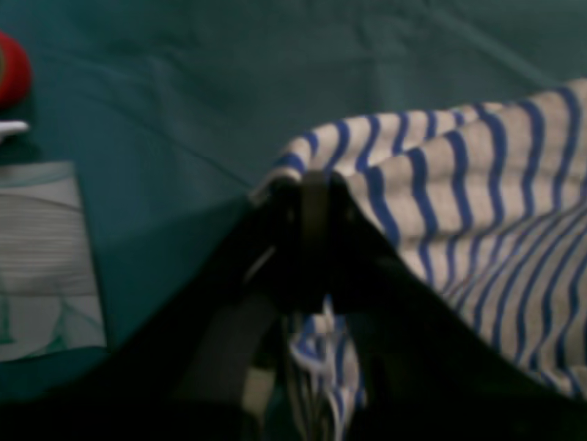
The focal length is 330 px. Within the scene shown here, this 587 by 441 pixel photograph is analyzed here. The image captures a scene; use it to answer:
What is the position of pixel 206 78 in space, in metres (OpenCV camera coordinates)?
(-0.053, -0.088, 0.210)

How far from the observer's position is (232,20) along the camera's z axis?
0.206 meters

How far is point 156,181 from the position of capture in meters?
0.217

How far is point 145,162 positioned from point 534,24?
0.894 feet

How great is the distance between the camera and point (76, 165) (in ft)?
0.698

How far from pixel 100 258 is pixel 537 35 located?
1.070 feet

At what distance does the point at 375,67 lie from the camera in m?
0.213

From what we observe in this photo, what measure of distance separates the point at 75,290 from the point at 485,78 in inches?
12.05

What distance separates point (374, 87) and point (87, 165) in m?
0.188

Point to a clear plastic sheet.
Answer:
[1, 257]

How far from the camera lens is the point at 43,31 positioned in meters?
0.204

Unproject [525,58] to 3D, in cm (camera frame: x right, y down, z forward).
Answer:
(15.8, -11.0, 21.7)

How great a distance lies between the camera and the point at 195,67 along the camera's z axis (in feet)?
0.686

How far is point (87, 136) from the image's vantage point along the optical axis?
0.211 m

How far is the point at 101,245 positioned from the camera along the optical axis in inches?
8.68
